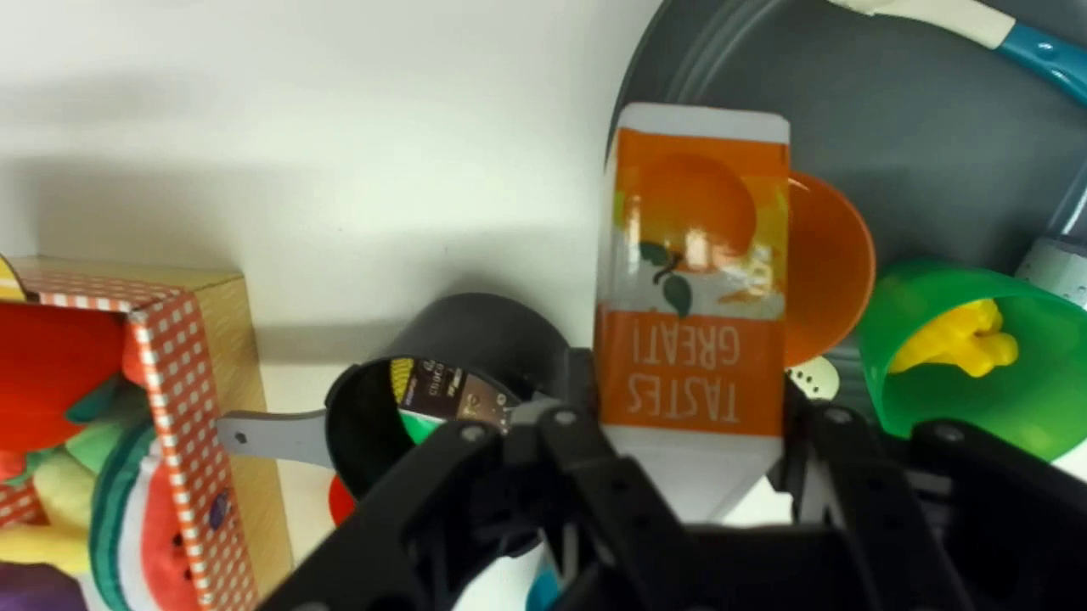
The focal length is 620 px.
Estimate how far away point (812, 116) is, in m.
0.277
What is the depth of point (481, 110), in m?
0.306
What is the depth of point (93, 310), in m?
0.310
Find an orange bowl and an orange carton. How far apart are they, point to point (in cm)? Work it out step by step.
Orange bowl: at (832, 251), depth ≈ 21.9 cm
Orange carton: at (689, 342), depth ≈ 13.9 cm
Offset across the image ≈ 7.4 cm
Depth offset = 21.9 - 13.9 = 8.0 cm
Straight-line distance = sqrt(offset across the image^2 + depth offset^2) = sqrt(7.4^2 + 8.0^2) = 10.9 cm
